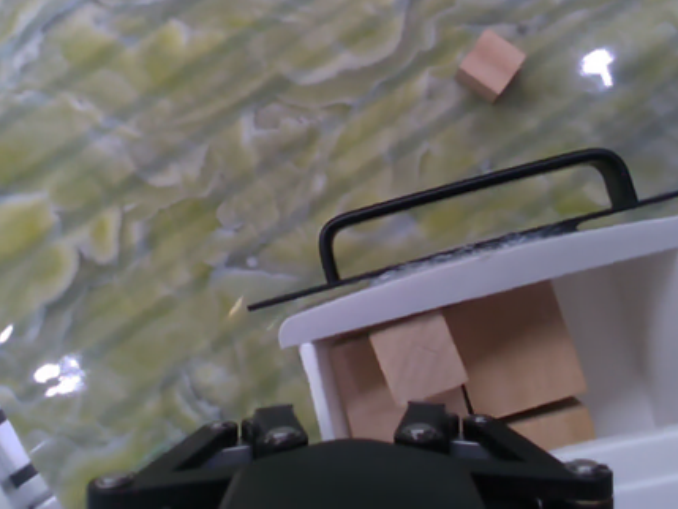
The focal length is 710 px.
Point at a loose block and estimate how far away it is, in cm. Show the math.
Pixel: (490, 62)
Endpoints: (474, 89), (507, 41)
Size in pixels = sqrt((507 - 474)^2 + (89 - 41)^2) = 58 px
True size: about 3.5 cm
Distance from the camera = focal length * true size / size in pixels = 710 * 3.5 / 58 = 42.8 cm
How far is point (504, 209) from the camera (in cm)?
46.2
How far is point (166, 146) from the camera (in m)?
0.469
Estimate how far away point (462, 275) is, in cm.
29.9
